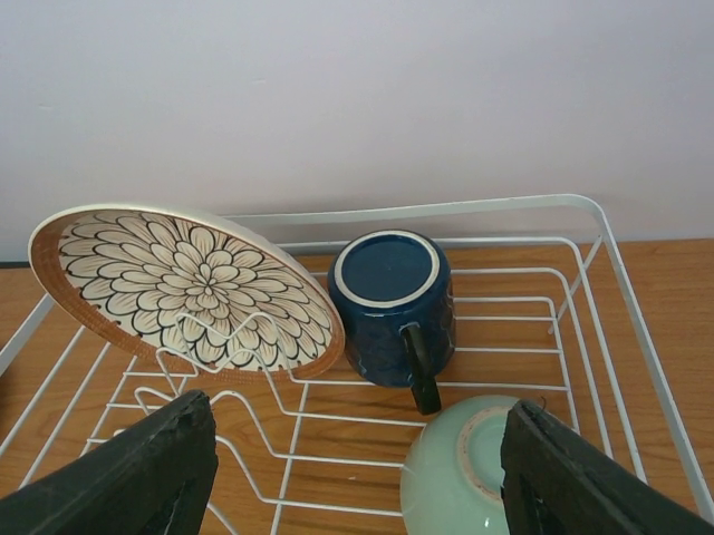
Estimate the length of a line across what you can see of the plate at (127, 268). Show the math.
Physical size ≈ 18.9 cm
Opposite edges: (29, 247), (342, 327)
Size in the image = √((342 − 29)² + (327 − 247)²) = 323 px
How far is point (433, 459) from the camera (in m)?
0.246
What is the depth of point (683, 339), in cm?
33.5
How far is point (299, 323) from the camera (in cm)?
32.5
